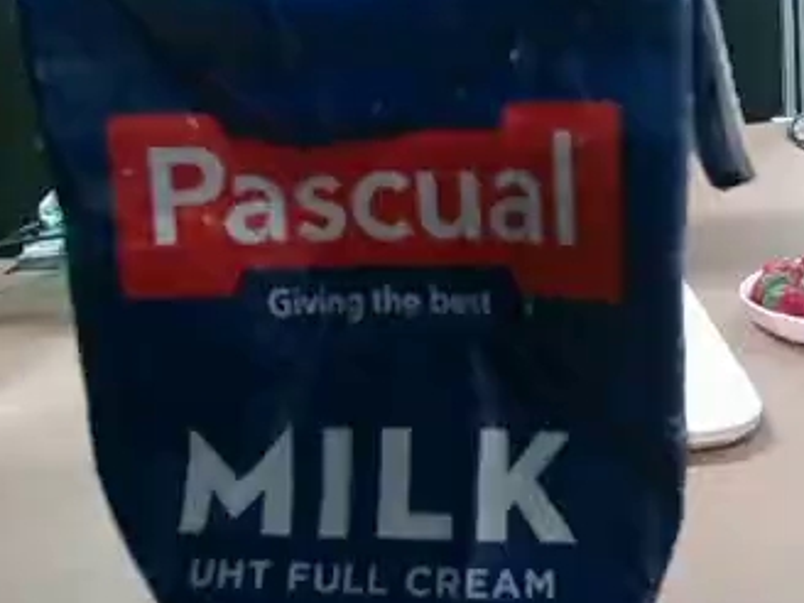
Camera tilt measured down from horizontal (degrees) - 15 deg
